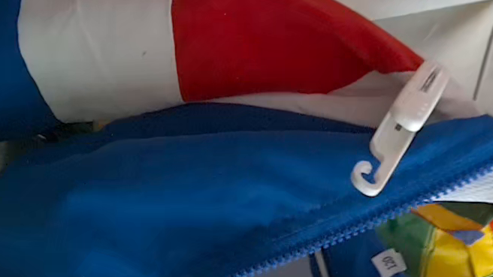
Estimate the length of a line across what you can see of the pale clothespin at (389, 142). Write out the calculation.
Real size: about 6.1 cm
Edge pixels: (359, 190), (438, 67)
Size in the image = sqrt((438 - 359)^2 + (190 - 67)^2) = 146 px
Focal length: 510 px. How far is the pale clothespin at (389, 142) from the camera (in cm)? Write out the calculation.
Depth = focal length * real size / size in the image = 510 * 6.1 / 146 = 21.3 cm
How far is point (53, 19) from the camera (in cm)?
24.2
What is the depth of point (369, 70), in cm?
24.2
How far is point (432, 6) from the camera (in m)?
0.428
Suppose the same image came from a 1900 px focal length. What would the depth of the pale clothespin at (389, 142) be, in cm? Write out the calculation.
Depth = focal length * real size / size in the image = 1900 * 6.1 / 146 = 79.4 cm
